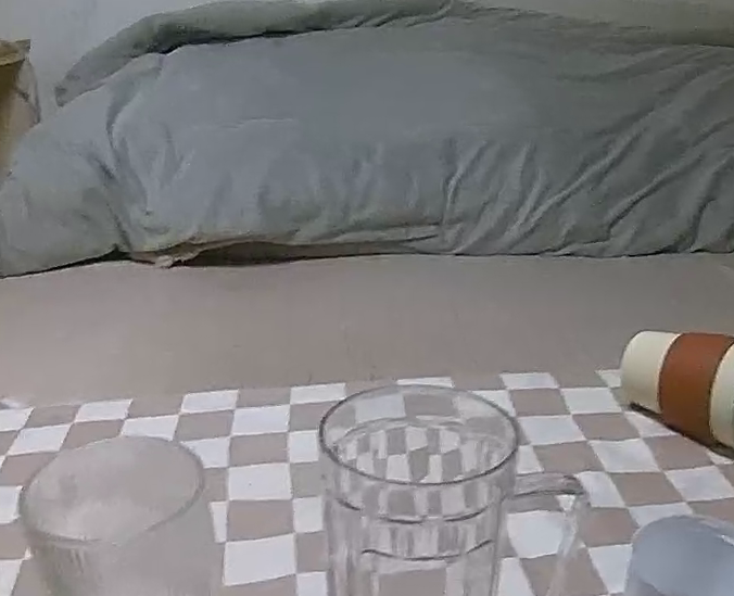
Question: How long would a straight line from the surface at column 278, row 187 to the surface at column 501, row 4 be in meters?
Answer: Approx. 0.64 metres

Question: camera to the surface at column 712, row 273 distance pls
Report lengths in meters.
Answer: Approx. 1.11 metres

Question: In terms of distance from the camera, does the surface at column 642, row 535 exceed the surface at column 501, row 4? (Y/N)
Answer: N

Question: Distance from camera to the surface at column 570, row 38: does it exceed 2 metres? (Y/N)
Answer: N

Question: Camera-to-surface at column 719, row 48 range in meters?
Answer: Approx. 1.41 metres

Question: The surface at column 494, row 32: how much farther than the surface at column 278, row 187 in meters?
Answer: Approx. 0.26 metres

